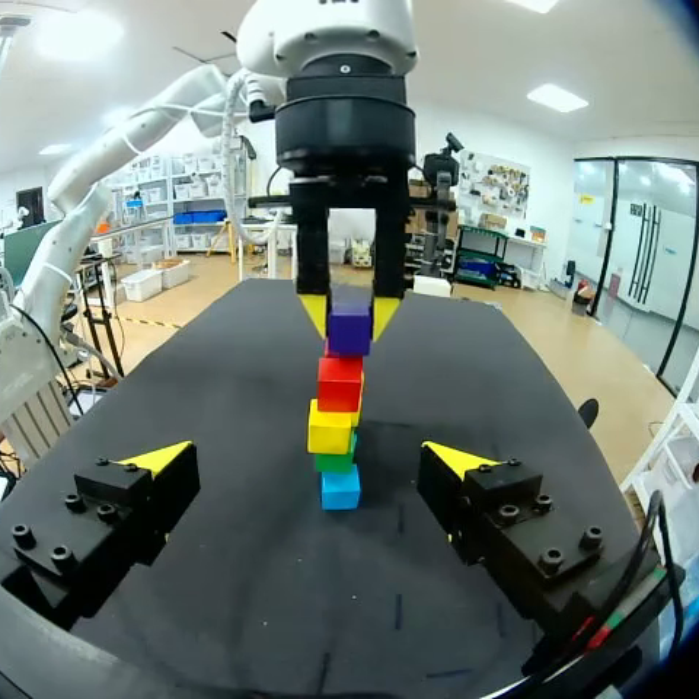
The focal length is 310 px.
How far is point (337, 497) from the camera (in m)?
0.23
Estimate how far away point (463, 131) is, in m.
3.50
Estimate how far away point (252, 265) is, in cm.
369.4
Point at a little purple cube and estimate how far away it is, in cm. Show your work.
Pixel: (350, 316)
Edges: (328, 328), (372, 328)
Span in pixels = 372 - 328 = 44 px
Real span ~ 3.0 cm
Distance = focal length * real span / span in pixels = 310 * 3.0 / 44 = 21.1 cm
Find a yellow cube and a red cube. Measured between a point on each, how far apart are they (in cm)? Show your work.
Yellow cube: at (328, 428), depth ~ 21.1 cm
Red cube: at (341, 372), depth ~ 21.9 cm
Offset in the image plane ~ 4.1 cm
Depth offset = 21.9 - 21.1 = 0.8 cm
Straight-line distance = sqrt(offset in the image plane**2 + depth offset**2) = sqrt(4.1**2 + 0.8**2) = 4.2 cm
